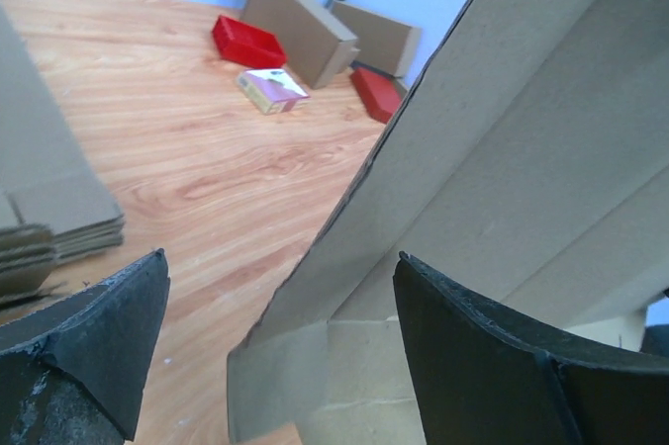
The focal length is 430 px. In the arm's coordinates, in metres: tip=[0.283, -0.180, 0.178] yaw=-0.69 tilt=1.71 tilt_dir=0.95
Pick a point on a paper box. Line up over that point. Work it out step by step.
Paper box: at (591, 138)
Spot straight below the gripper: (146, 429)
Gap right in the image ≈ 0.082 m
Gap up in the image ≈ 0.030 m
Image right, in the arm's axes = (cos(yaw), sin(yaw)) = (cos(-0.69), sin(-0.69)) = (0.771, -0.637)
Image up, in the arm's axes = (-sin(yaw), cos(yaw)) = (0.637, 0.771)
Move = gap right · image right + gap up · image up = 0.082 · (0.771, -0.637) + 0.030 · (0.637, 0.771) = (0.082, -0.029) m
New position = tip + move = (0.283, -0.180) + (0.082, -0.029) = (0.365, -0.209) m
Distance to move = √(0.082² + (-0.029)²) = 0.087 m
Lined up before the move (within 0.02 m)? 0.087 ≥ 0.02, so no
